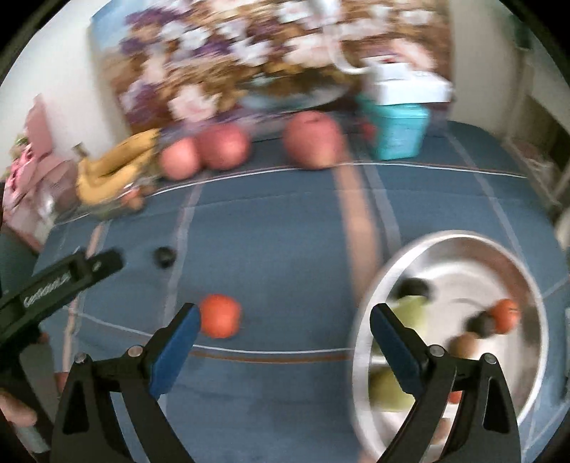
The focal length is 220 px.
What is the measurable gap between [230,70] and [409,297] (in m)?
0.36

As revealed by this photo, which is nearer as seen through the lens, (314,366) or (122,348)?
(314,366)

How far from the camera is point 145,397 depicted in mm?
45

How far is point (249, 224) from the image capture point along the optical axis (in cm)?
24.0

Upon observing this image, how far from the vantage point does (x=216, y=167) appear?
295 mm

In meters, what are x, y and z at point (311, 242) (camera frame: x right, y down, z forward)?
(0.027, -0.002, 0.214)

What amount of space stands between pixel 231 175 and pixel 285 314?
20.6 cm

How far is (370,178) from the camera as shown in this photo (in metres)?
0.25

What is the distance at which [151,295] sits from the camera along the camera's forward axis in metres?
0.22

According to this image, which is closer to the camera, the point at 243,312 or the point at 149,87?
the point at 243,312

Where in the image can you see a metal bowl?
[527, 285]

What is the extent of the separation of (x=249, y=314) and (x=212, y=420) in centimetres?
11.1

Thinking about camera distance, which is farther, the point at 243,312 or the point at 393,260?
the point at 243,312

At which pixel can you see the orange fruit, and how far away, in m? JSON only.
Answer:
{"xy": [220, 315], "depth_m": 0.165}

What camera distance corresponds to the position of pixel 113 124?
33.5cm

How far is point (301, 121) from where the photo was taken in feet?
0.77

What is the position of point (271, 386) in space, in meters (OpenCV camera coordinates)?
(-0.010, 0.117, 0.154)

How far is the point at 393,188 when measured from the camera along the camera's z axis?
0.23 meters

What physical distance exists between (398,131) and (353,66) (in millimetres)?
103
